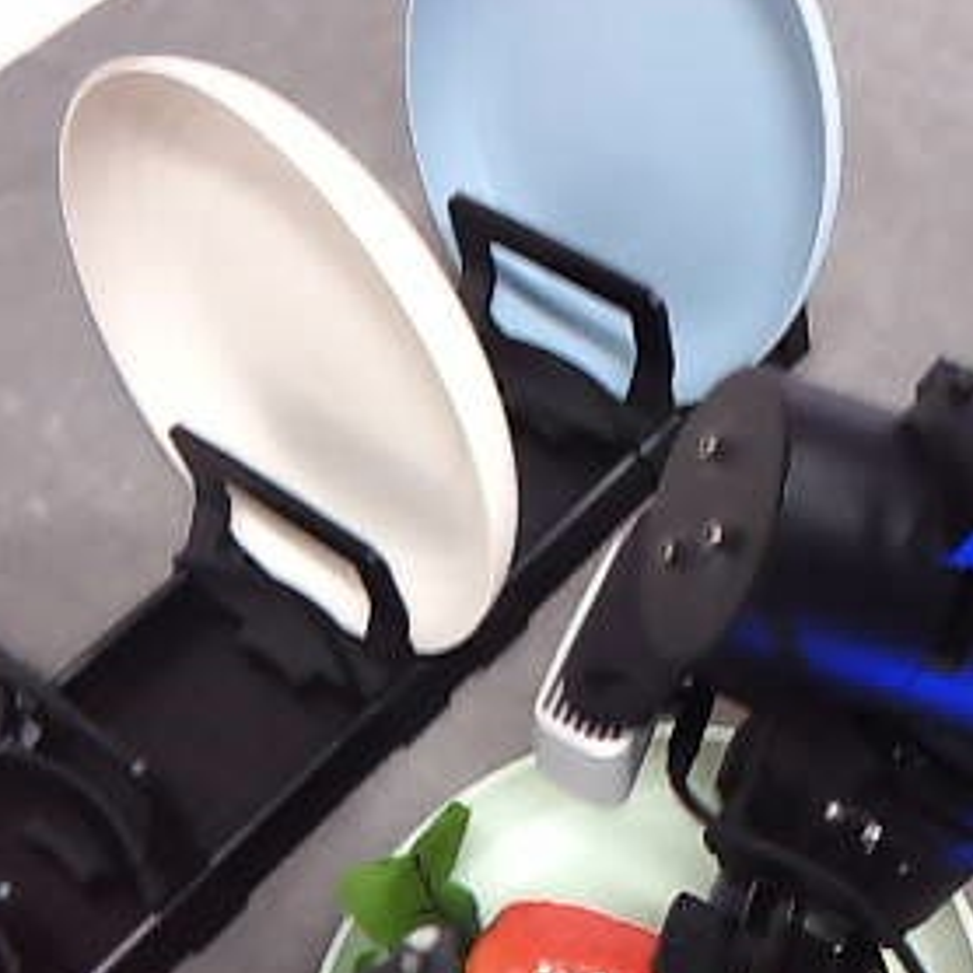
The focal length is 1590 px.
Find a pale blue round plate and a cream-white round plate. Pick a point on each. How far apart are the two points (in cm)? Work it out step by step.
Pale blue round plate: at (624, 110), depth: about 56.9 cm
Cream-white round plate: at (264, 313), depth: about 52.0 cm
Offset across the image: about 14.2 cm
Depth offset = 56.9 - 52.0 = 4.9 cm
Distance = sqrt(offset across the image^2 + depth offset^2) = sqrt(14.2^2 + 4.9^2) = 15.0 cm
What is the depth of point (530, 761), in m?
0.507
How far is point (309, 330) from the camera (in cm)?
51.0
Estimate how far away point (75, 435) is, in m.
0.661
